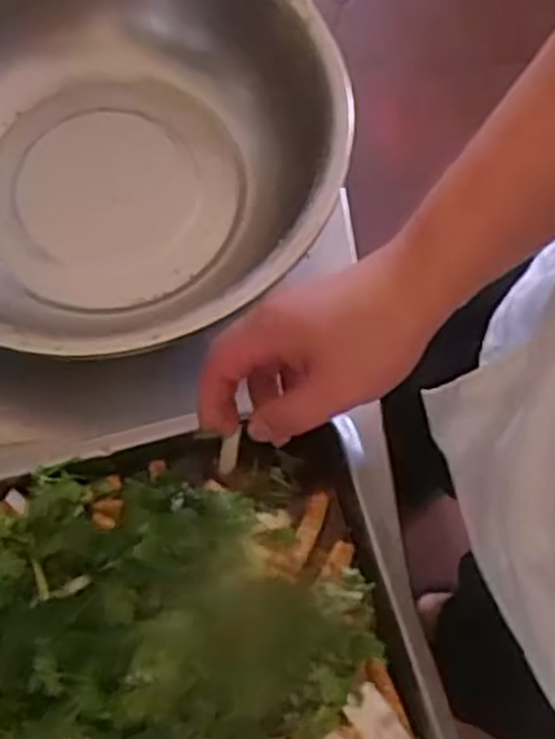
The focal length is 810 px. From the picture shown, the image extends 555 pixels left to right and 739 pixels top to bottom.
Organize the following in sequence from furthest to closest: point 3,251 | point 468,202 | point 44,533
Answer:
point 3,251 > point 44,533 > point 468,202

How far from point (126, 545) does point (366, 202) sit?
129.1cm

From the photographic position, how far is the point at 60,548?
487 millimetres

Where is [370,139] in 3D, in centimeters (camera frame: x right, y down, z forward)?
(18.6, -46.0, 159.0)

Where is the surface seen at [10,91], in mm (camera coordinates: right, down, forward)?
(-251, -261, 726)

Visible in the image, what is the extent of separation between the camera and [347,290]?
42.9 centimetres

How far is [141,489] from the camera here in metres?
0.530

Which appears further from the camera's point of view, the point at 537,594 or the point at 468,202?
the point at 537,594

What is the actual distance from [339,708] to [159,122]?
1.674 ft

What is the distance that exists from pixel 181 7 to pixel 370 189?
3.308 ft

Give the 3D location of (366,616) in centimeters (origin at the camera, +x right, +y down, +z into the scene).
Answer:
(5.4, 15.2, 52.1)

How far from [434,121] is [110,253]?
42.40 inches

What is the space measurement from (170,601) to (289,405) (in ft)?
0.433

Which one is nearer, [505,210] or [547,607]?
[505,210]

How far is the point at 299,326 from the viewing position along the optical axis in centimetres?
43.4

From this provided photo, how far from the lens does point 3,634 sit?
449 mm

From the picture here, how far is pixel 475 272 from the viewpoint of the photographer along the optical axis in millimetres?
426

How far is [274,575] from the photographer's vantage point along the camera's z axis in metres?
0.505

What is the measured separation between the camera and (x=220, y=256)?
27.37 inches

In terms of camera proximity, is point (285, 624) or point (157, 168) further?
point (157, 168)

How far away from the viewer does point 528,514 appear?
45.8cm

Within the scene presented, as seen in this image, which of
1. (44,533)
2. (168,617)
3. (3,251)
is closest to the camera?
(168,617)

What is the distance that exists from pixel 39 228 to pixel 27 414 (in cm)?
16.6
